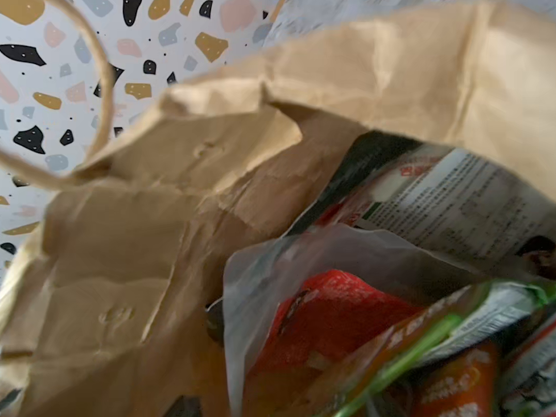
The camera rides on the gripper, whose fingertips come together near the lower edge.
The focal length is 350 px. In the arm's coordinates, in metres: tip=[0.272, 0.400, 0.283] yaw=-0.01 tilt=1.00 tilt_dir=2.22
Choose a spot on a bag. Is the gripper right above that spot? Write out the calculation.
Bag: pixel (251, 148)
Spot straight below the gripper: (339, 397)
Error right in the picture ≈ -0.001 m
Error up in the picture ≈ 0.068 m
Picture right, in the arm's axes = (cos(yaw), sin(yaw)) = (cos(-0.01), sin(-0.01)) = (1.000, -0.010)
Picture up, in the arm's axes = (-sin(yaw), cos(yaw)) = (0.010, 1.000)
Move = error right × picture right + error up × picture up = -0.001 × (1.000, -0.010) + 0.068 × (0.010, 1.000) = (0.000, 0.068) m
New position = tip + move = (0.272, 0.400) + (0.000, 0.068) = (0.272, 0.468) m
Length of the move = √(0.000² + 0.068²) = 0.068 m
Lined up (within 0.02 m)? 0.068 ≥ 0.02, so no
